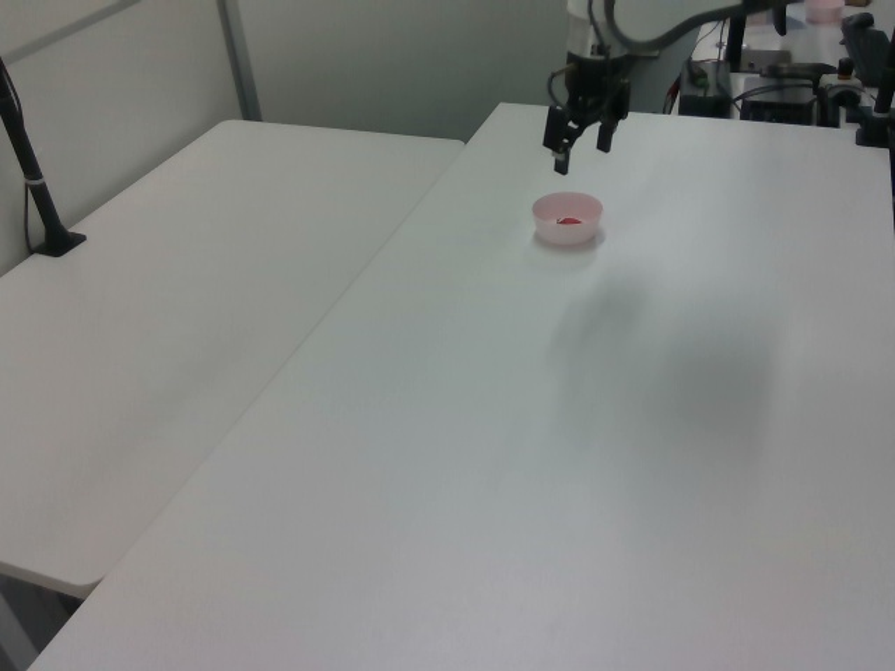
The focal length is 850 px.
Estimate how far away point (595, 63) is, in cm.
110.5
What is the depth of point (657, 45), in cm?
95.6
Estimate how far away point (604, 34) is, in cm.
106.1
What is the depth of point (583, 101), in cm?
114.1
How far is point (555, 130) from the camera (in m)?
1.143
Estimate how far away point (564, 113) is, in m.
1.126
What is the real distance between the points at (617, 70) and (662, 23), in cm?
18.4
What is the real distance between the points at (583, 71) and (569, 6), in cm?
8.3
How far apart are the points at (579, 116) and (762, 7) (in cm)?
30.6
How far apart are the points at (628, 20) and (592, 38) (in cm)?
13.1
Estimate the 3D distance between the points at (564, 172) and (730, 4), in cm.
35.0
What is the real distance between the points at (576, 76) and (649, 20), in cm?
19.4
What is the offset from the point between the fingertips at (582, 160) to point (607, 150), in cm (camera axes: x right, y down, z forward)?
3.9, -1.7, 1.2
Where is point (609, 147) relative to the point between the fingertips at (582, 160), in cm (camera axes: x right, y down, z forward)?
4.0, -2.0, 0.9
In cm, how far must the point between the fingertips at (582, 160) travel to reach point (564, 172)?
5.1
